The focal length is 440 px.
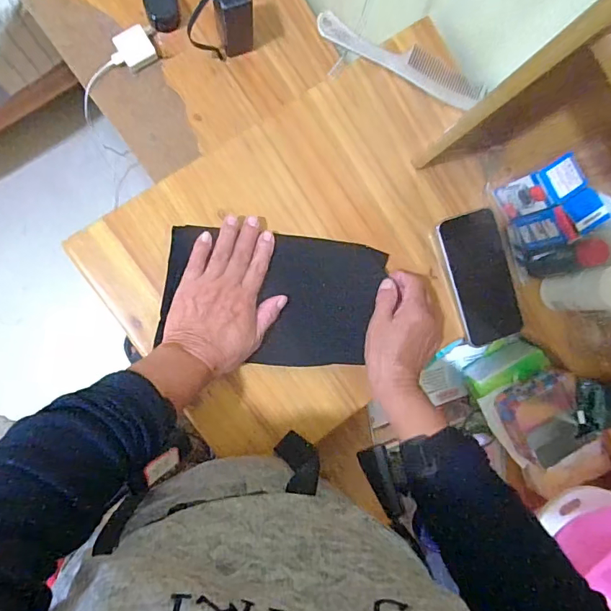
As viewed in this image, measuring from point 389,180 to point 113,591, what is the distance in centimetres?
48.2

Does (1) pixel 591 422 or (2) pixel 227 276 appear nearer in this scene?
(2) pixel 227 276

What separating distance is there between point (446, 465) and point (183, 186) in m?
0.398

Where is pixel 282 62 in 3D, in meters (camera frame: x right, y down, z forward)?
(-0.041, -0.421, 0.787)

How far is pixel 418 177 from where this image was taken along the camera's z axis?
548 mm

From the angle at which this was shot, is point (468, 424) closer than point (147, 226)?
No

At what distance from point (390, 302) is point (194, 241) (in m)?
0.221

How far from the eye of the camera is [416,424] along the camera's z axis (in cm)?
41.6

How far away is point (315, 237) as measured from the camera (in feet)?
1.745

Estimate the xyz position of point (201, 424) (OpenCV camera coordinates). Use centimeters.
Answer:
(-11.8, 13.6, 50.1)

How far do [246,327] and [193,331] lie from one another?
54 mm

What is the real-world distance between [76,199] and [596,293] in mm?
1296

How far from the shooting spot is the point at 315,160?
53.0 cm

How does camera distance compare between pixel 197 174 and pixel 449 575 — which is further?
pixel 197 174

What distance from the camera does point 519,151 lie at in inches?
21.28

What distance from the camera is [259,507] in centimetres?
31.1

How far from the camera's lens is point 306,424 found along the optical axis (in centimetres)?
51.8

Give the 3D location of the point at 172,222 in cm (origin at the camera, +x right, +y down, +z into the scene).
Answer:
(-14.8, -9.2, 49.8)

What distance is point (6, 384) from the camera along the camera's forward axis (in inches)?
52.92

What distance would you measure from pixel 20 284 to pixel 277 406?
1.159 meters

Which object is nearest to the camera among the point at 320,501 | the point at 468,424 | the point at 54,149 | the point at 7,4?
the point at 320,501

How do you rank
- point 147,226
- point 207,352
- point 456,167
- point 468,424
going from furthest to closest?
point 468,424 > point 456,167 > point 147,226 > point 207,352

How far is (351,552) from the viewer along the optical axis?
11.12 inches
